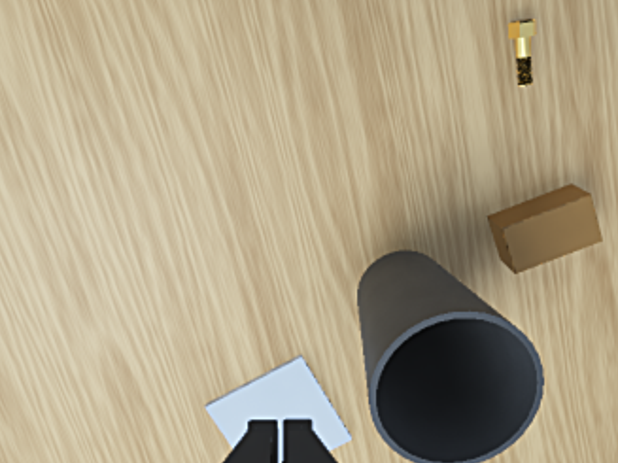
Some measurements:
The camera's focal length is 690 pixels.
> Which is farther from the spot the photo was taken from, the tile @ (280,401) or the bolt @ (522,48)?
The tile.
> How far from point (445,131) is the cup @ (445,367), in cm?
About 12.6 centimetres, straight-line.
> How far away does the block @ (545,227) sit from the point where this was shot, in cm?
37.0 centimetres from the camera.
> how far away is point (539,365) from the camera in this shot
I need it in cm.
Roughly 29.6 centimetres.
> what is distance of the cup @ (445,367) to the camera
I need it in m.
I'd estimate 0.367 metres.
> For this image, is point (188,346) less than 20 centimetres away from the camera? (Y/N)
N
